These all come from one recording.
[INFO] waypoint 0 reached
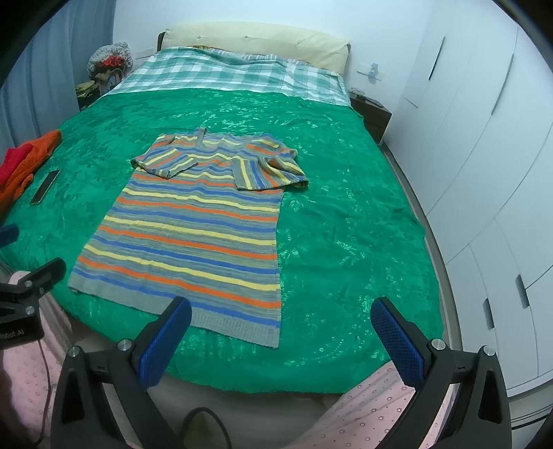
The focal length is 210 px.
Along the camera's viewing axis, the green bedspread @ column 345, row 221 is 42.3 centimetres out.
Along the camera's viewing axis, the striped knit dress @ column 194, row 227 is 35.9 centimetres out.
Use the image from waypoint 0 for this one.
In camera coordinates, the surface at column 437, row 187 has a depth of 110.7 centimetres.
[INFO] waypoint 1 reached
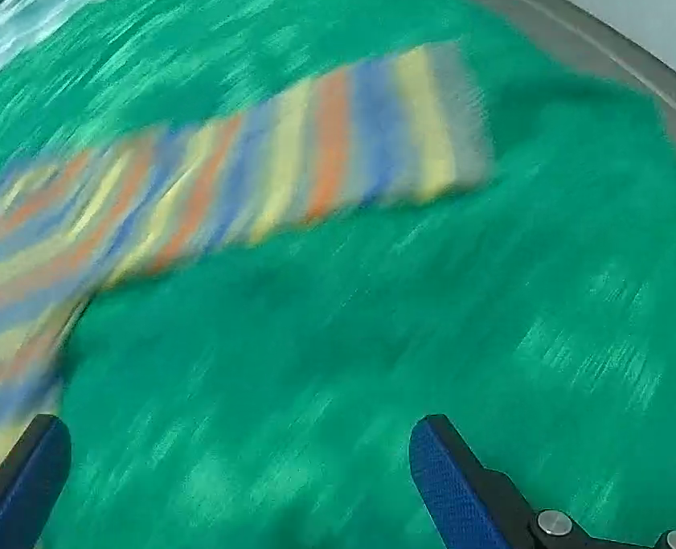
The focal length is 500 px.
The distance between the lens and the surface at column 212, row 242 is 25.6 centimetres.
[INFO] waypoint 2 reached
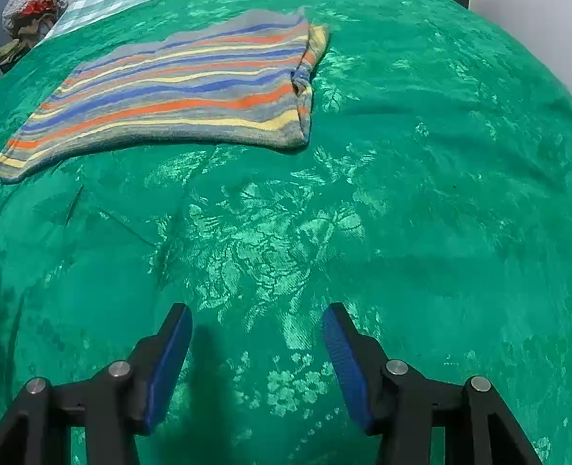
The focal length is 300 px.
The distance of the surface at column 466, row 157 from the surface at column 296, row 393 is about 17.8 centimetres.
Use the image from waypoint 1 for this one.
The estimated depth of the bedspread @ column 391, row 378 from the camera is 18.4 centimetres.
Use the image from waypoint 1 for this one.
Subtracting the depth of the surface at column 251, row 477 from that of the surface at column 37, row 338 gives 7.9 centimetres.
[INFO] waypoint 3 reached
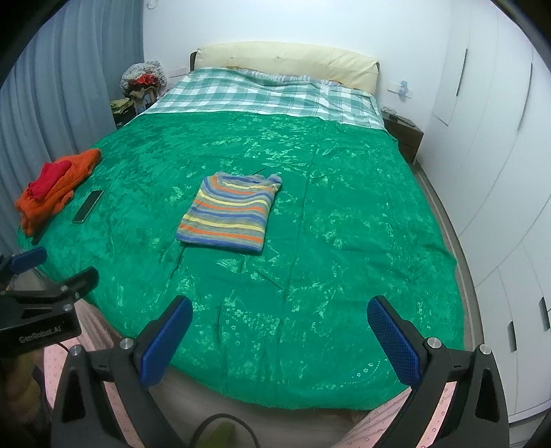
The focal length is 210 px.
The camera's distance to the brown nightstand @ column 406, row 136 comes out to 142.1 centimetres.
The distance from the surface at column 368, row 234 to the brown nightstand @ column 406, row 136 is 154.8 centimetres.
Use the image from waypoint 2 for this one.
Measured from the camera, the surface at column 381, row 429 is 6.3 centimetres away.
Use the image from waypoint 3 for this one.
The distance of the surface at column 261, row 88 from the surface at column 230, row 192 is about 129.2 centimetres.
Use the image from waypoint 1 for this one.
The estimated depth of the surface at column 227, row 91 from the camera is 34.9 centimetres.
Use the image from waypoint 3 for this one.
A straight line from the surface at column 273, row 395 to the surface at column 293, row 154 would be 70.8 centimetres long.
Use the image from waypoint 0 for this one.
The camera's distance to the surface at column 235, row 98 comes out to 86.9 centimetres.
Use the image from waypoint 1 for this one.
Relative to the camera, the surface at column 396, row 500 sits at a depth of 15.6 centimetres.
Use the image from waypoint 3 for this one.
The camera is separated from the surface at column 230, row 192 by 51.5 centimetres.
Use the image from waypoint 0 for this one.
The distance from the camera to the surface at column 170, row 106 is 73.9 centimetres.
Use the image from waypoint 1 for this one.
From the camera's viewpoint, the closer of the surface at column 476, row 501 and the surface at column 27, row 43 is the surface at column 476, row 501.
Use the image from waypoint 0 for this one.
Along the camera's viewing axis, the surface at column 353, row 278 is 34.3 centimetres out.
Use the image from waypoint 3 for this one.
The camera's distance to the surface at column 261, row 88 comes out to 132.1 centimetres.
